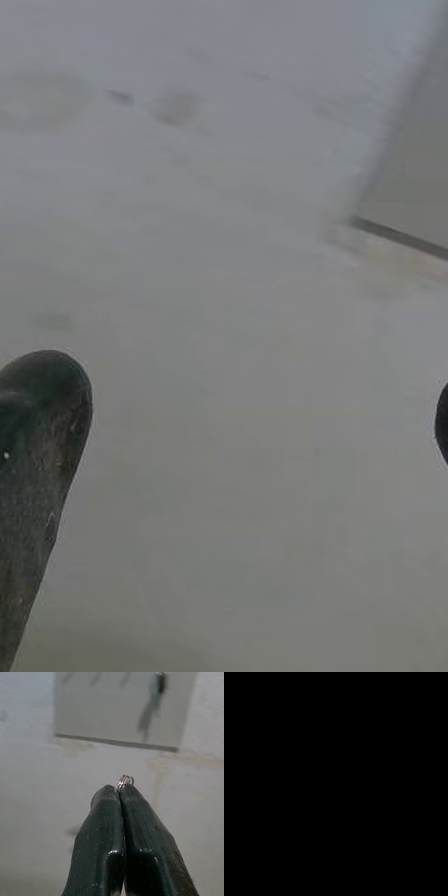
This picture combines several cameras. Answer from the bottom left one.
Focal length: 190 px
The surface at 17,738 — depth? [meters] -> 0.473 m
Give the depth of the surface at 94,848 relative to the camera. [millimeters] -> 57 mm
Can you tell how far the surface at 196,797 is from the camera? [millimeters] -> 443 mm
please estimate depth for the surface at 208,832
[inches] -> 18.4 in
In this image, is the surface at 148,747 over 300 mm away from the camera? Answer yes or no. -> yes
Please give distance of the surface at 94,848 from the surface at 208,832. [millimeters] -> 481 mm
